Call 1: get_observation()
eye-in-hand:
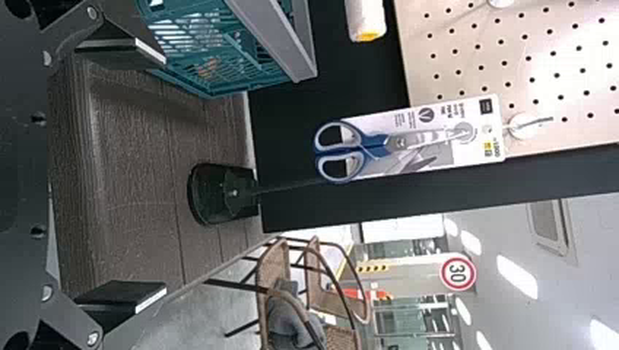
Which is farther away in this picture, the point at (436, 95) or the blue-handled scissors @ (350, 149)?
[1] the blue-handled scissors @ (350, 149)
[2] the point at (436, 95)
2
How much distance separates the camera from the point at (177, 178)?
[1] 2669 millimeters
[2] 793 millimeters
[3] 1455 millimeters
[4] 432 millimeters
4
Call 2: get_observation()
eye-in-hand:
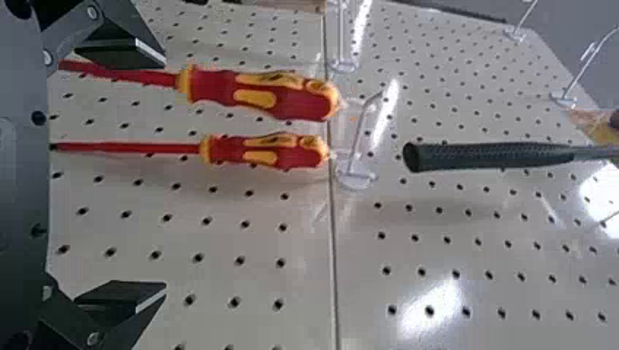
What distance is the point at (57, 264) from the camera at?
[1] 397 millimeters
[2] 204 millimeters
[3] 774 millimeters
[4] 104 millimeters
2
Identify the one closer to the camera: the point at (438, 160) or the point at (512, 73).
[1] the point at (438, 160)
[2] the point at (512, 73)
1
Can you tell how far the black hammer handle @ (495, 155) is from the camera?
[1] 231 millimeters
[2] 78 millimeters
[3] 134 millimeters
1
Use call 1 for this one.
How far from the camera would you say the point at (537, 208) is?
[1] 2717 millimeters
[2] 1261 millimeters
1
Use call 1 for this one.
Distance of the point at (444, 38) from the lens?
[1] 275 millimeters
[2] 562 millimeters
2
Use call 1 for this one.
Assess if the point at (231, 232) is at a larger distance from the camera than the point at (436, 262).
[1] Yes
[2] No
2
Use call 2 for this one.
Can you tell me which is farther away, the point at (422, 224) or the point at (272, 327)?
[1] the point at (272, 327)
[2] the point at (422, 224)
2
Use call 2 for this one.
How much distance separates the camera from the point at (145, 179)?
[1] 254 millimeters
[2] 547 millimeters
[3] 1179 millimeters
1
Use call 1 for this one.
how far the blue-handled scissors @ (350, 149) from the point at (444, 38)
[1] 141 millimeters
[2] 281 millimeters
2
